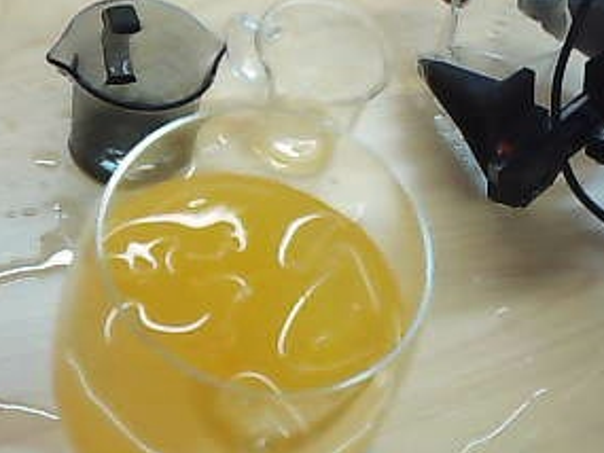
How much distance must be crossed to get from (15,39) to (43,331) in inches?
5.82

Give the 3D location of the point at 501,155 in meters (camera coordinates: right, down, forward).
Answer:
(0.087, -0.031, 0.413)

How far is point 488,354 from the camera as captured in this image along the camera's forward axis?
1.361 feet

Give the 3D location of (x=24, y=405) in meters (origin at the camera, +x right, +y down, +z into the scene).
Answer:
(-0.100, 0.064, 0.362)

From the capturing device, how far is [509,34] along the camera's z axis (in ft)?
1.54

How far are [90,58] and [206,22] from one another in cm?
11.4

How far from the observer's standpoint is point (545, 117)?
41.6 cm

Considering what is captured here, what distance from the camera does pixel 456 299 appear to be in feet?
1.40

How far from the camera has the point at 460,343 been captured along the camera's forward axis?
1.360 ft

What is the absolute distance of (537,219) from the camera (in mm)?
461

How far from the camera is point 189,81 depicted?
379 millimetres

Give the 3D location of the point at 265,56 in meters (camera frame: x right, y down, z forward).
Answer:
(-0.018, -0.085, 0.479)

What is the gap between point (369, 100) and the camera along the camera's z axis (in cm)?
47.8

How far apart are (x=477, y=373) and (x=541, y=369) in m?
0.03

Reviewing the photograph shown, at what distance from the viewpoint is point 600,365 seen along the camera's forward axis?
424 mm
